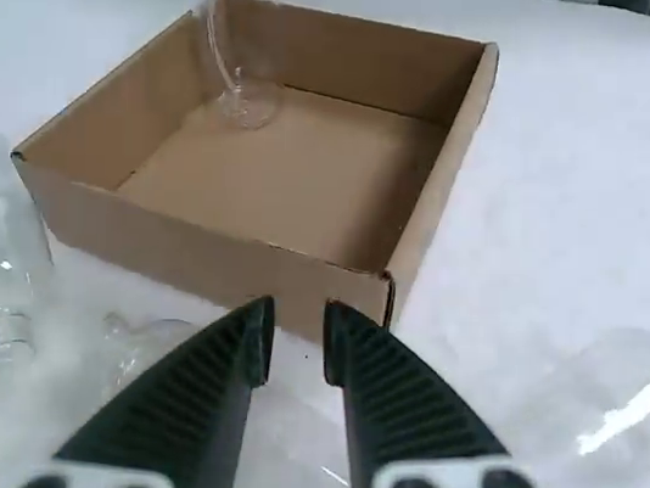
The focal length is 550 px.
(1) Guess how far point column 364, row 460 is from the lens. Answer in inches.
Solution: about 3.4 inches
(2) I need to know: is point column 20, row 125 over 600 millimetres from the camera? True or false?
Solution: false
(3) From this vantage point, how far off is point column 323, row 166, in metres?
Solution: about 0.285 metres
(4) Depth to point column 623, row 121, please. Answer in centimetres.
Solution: about 31.4 centimetres
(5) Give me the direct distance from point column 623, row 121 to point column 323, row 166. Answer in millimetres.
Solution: about 175 millimetres
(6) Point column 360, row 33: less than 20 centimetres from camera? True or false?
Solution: false
